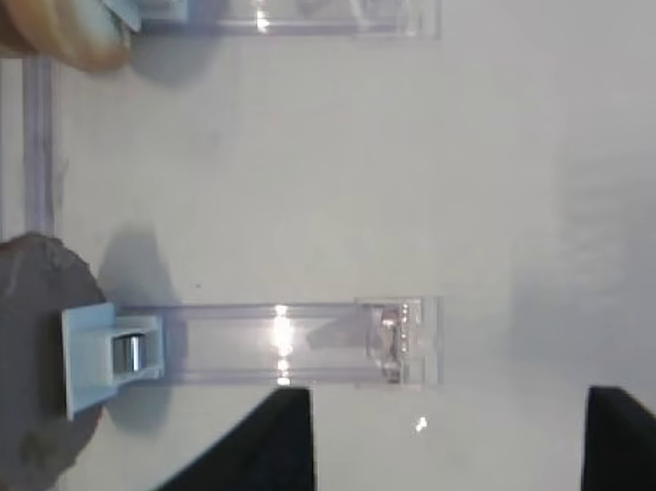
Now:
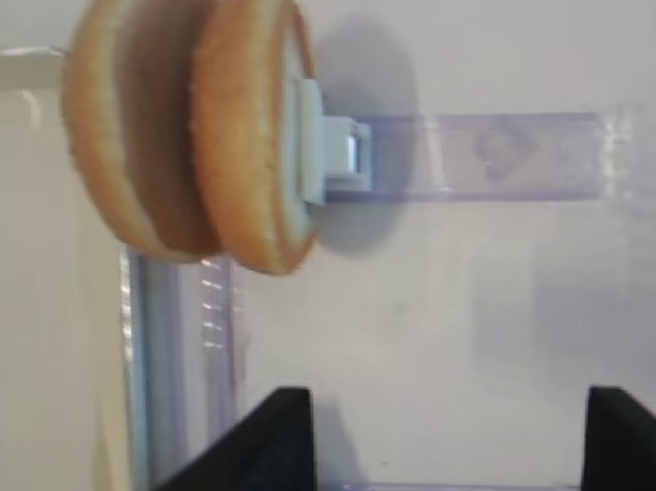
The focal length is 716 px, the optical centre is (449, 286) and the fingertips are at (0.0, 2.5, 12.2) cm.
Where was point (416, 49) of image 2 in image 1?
out of view
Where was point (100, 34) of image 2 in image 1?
out of view
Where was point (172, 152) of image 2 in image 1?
out of view
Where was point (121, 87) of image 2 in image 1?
out of view
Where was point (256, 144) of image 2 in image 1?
out of view
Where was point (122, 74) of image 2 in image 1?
out of view
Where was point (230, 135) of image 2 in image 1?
out of view
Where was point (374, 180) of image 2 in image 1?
[190, 13]
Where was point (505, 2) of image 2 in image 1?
out of view
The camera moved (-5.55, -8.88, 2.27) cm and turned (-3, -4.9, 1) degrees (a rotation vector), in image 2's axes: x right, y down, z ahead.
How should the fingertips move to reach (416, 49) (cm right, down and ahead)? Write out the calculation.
Match in image 1: out of view, so can't triangulate
Depth ≈ 28.1 cm
Right of the camera = (x - centre x) · depth / focal length = (416 - 449) · 28.1 / 716 = -1.3 cm
Down from the camera = (y - centre y) · depth / focal length = (49 - 286) · 28.1 / 716 = -9.3 cm
Offset = (right, down, depth) - fingertips = (-1.3, -9.3, 28.1) - (0.0, 2.5, 12.2) = (-1.3, -11.8, 15.9) cm
Between the fingers? no
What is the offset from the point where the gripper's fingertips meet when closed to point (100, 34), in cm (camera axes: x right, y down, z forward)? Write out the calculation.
Match in image 1: out of view, so can't triangulate
Depth ≈ 19.7 cm
Right of the camera = (x - centre x) · depth / focal length = (100 - 449) · 19.7 / 716 = -9.6 cm
Down from the camera = (y - centre y) · depth / focal length = (34 - 286) · 19.7 / 716 = -6.9 cm
Offset = (right, down, depth) - fingertips = (-9.6, -6.9, 19.7) - (0.0, 2.5, 12.2) = (-9.6, -9.4, 7.5) cm
Between the fingers? no
